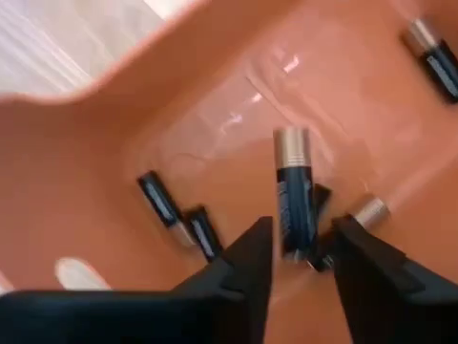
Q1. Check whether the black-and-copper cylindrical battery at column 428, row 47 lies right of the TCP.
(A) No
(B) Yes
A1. (B) Yes

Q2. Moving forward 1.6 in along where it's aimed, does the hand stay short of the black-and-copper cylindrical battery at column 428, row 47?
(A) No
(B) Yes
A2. (B) Yes

